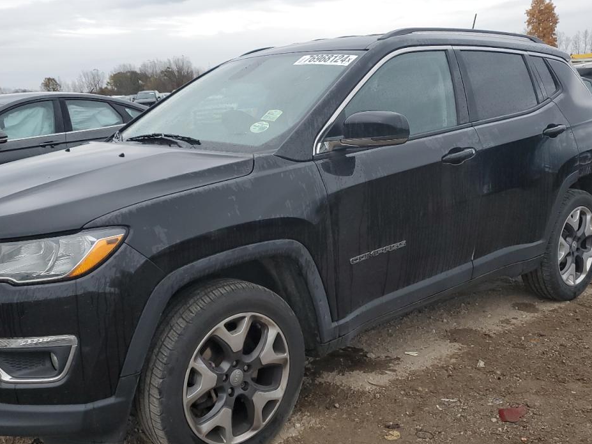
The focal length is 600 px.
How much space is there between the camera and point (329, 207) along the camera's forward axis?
109 inches

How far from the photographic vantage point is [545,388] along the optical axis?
3.21 m

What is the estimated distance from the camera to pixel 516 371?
11.2 feet

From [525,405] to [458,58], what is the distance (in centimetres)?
196

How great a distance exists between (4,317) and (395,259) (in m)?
1.85

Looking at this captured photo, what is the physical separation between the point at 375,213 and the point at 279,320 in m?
0.75

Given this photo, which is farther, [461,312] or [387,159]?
[461,312]

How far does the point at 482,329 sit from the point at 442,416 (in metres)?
1.17

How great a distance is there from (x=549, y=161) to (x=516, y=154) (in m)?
0.37

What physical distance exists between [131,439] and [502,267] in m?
2.42

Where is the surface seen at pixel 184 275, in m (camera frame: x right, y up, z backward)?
(-0.43, -0.20, -2.28)

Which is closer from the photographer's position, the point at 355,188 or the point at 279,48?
the point at 355,188

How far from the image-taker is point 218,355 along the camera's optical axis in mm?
2483

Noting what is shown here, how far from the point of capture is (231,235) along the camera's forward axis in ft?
7.96

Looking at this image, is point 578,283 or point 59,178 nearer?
point 59,178

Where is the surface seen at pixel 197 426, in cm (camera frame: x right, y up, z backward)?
(-39, -82, -238)

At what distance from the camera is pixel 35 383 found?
2097 mm

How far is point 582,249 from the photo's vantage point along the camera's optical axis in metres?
4.44

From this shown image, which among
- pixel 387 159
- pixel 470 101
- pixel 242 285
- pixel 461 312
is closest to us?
pixel 242 285

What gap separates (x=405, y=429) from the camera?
2845 mm

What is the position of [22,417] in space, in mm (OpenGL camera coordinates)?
(-990, -706, -2106)

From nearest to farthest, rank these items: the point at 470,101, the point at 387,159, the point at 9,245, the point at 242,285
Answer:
1. the point at 9,245
2. the point at 242,285
3. the point at 387,159
4. the point at 470,101

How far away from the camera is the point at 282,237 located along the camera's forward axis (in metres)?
2.60
